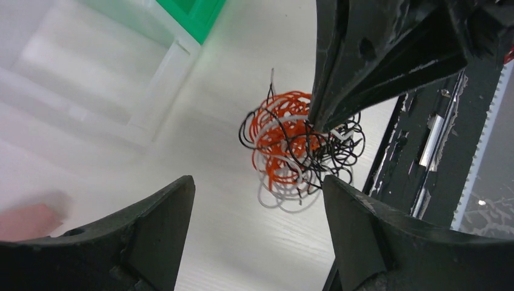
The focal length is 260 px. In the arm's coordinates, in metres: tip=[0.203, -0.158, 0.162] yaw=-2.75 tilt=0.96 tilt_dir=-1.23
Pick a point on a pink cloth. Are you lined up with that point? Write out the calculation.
Pink cloth: at (29, 222)
Spot straight below the gripper: (249, 173)
Offset right in the picture ≈ -0.200 m
Offset up in the picture ≈ -0.043 m
Picture right, in the arm's axes = (cos(yaw), sin(yaw)) = (cos(-2.75), sin(-2.75)) = (-0.924, -0.382)
Picture up, in the arm's axes = (-sin(yaw), cos(yaw)) = (0.382, -0.924)
Move = offset right × picture right + offset up × picture up = -0.200 × (-0.924, -0.382) + (-0.043) × (0.382, -0.924) = (0.168, 0.116) m
Goal = tip + move = (0.203, -0.158) + (0.168, 0.116) = (0.371, -0.042) m
Distance to move = √(0.168² + 0.116²) = 0.204 m
Lined up (within 0.02 m)? 0.204 ≥ 0.02, so no
